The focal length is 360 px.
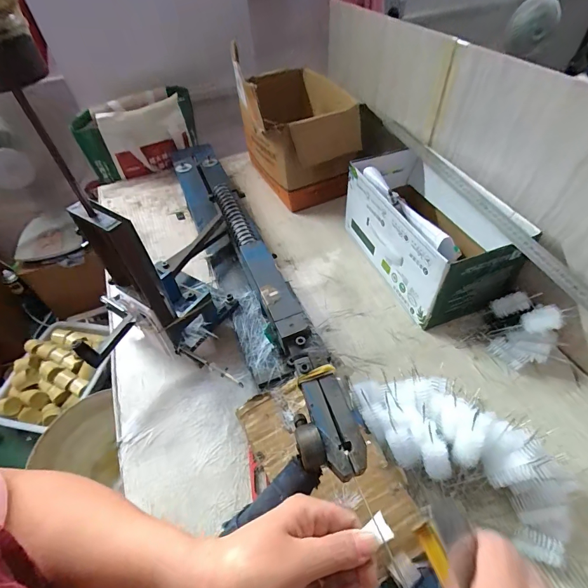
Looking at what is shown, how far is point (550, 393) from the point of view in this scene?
467 millimetres

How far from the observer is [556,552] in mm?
343

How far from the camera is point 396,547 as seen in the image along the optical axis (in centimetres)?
32.3

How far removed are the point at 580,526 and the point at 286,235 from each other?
1.944 ft

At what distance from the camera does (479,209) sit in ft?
1.70

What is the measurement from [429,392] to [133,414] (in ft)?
1.25

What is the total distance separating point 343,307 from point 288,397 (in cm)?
20.2

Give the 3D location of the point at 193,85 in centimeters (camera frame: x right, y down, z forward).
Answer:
(-29.7, -62.0, 105.7)

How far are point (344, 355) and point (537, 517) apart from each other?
10.77 inches

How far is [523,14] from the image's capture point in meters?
1.38

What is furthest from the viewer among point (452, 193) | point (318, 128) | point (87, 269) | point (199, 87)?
point (87, 269)

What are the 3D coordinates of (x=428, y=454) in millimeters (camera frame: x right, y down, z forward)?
(135, 162, 357)

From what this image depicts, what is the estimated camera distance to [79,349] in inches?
16.96

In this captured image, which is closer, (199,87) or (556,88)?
(556,88)

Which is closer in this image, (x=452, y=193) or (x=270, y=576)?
(x=270, y=576)

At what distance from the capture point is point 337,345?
536mm

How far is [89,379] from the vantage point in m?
1.18

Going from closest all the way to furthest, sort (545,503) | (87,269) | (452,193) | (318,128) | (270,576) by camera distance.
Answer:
(270,576), (545,503), (452,193), (318,128), (87,269)

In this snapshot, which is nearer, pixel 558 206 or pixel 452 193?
pixel 558 206

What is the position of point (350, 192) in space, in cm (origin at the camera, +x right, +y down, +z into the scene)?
(10.1, -18.0, 63.3)

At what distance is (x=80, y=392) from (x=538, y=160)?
4.355 ft

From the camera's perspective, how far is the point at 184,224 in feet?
2.50

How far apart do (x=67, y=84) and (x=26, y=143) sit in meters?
0.22
